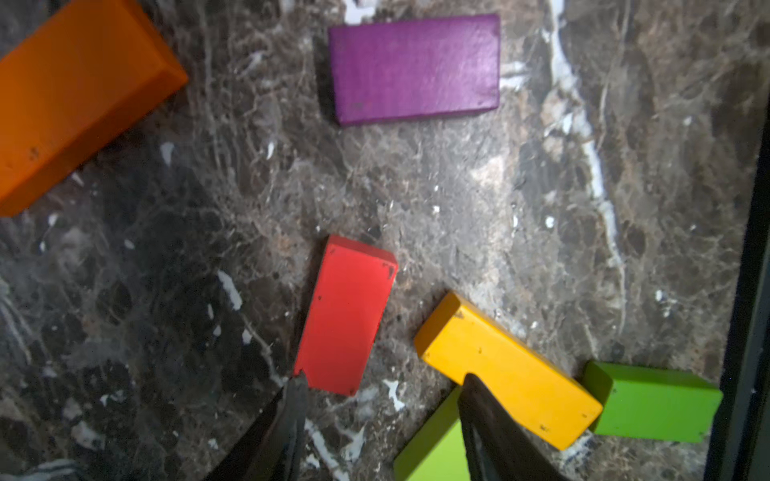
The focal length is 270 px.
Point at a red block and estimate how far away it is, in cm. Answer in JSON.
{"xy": [357, 276], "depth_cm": 10.7}
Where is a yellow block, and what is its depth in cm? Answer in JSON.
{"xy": [463, 343], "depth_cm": 11.6}
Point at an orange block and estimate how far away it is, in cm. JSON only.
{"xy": [94, 69], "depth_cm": 8.7}
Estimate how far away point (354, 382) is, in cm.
11.8
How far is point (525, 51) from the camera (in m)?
0.107
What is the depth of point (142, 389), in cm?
12.8
